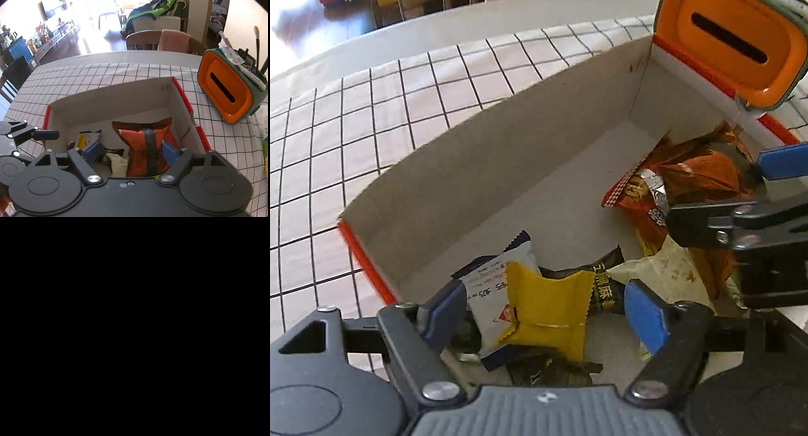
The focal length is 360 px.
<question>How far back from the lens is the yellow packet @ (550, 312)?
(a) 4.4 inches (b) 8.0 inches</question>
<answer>b</answer>
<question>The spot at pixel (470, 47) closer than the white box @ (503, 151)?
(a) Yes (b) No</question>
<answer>b</answer>
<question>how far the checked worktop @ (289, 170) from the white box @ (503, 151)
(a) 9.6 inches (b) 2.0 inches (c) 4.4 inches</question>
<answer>a</answer>
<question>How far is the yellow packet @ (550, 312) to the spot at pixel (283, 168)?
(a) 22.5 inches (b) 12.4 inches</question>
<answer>b</answer>
